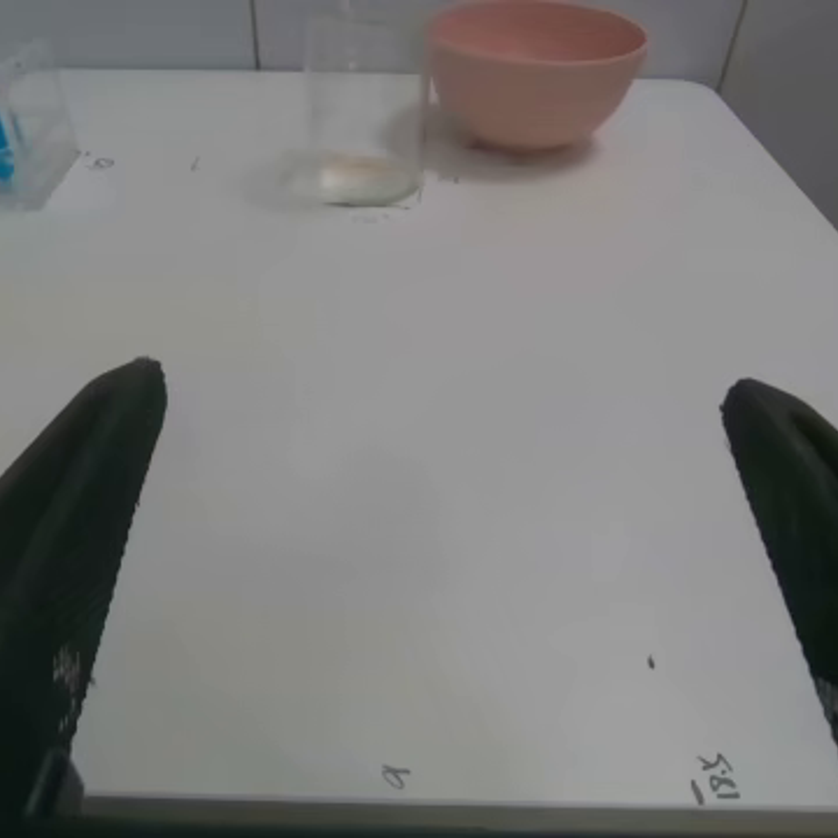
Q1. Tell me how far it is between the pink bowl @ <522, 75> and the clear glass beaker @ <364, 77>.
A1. 99 mm.

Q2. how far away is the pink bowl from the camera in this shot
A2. 452 mm.

